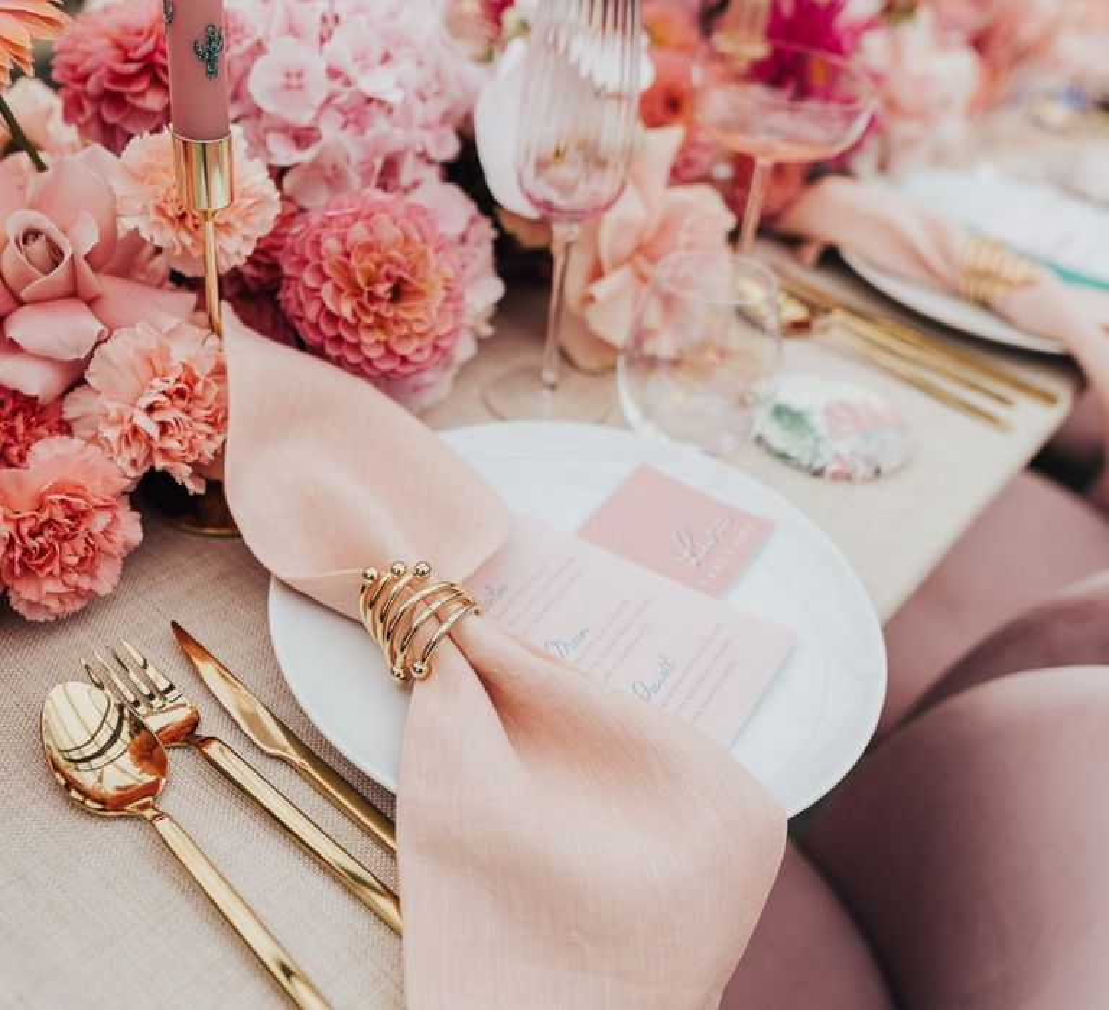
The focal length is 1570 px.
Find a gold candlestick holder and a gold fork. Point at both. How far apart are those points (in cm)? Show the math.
Gold candlestick holder: pixel (208, 202), depth ≈ 63.3 cm
Gold fork: pixel (234, 766), depth ≈ 61.6 cm
Offset across the image ≈ 22.5 cm
Depth offset = 63.3 − 61.6 = 1.7 cm
Distance = √(offset across the image² + depth offset²) = √(22.5² + 1.7²) = 22.6 cm
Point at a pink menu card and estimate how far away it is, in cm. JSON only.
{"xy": [631, 626], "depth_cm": 69.1}
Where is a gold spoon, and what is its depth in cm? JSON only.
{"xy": [132, 789], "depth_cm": 60.1}
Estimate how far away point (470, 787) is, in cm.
57.3
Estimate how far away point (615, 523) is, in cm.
75.5
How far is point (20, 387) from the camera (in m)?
0.65
